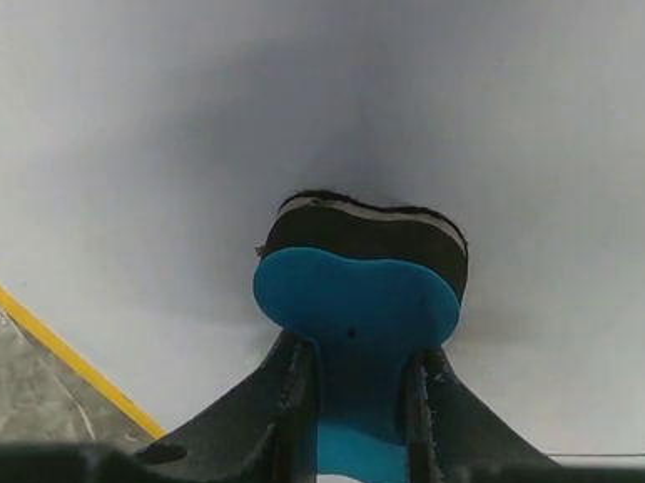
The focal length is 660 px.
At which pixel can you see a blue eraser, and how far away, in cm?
[355, 293], 11.5 cm

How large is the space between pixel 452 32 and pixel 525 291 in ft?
0.186

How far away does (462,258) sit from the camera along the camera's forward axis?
0.118m

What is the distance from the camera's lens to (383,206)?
0.402 ft

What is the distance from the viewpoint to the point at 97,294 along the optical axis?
16.2 centimetres

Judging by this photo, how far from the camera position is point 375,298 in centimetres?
11.4

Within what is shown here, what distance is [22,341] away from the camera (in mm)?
206

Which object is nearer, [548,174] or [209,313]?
[548,174]

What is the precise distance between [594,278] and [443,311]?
0.109ft

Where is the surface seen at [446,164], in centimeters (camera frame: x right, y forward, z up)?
(2.2, 11.3, 1.3)

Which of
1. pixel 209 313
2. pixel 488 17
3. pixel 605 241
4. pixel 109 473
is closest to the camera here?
pixel 109 473

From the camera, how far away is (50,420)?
8.59 inches

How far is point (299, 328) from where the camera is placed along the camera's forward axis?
4.70 inches

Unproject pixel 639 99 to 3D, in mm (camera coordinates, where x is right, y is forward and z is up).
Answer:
(49, 96, 22)

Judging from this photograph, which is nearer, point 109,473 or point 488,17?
point 109,473

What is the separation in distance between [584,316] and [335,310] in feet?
0.173

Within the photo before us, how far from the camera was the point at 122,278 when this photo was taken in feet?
0.506

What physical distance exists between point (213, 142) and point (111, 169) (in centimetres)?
2.4
